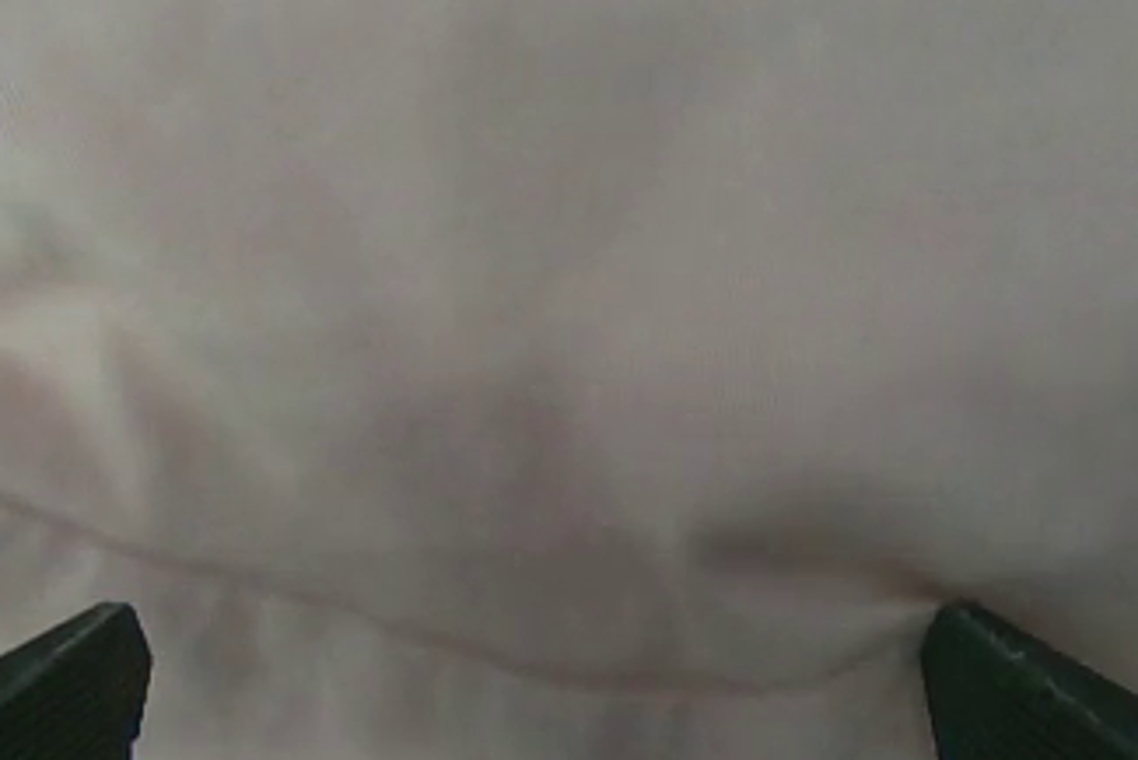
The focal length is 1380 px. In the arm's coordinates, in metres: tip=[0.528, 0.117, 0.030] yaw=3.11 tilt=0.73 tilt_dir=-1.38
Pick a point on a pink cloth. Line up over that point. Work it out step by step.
Pink cloth: at (523, 162)
Spot straight below the gripper: (557, 597)
Error right in the image ≈ -0.005 m
Error up in the image ≈ 0.051 m
Image right, in the arm's axes = (cos(yaw), sin(yaw)) = (cos(3.11), sin(3.11)) = (-1.000, 0.032)
Image up, in the arm's axes = (-sin(yaw), cos(yaw)) = (-0.032, -1.000)
Move = error right × image right + error up × image up = -0.005 × (-1.000, 0.032) + 0.051 × (-0.032, -1.000) = (0.003, -0.051) m
New position = tip + move = (0.528, 0.117) + (0.003, -0.051) = (0.531, 0.066) m
Distance to move = √(0.003² + (-0.051)²) = 0.051 m
Lined up already (within 0.02 m)? 0.051 ≥ 0.02, so no
